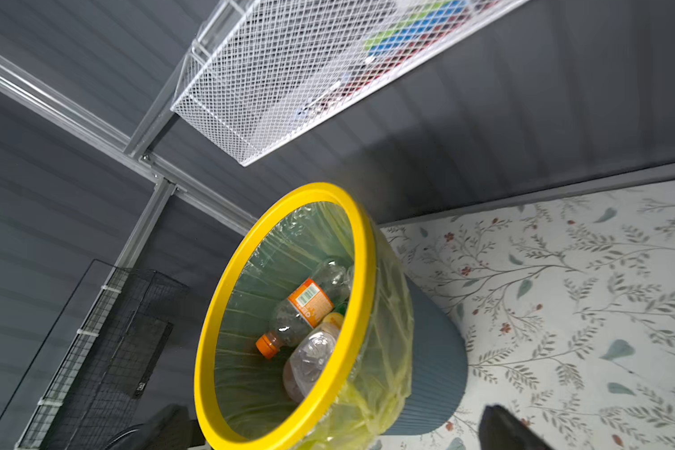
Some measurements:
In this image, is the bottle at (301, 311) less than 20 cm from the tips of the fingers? No.
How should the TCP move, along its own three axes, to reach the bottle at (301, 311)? Left by 4.3 cm, down by 16.9 cm, forward by 27.0 cm.
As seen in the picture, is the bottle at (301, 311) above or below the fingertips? Above.
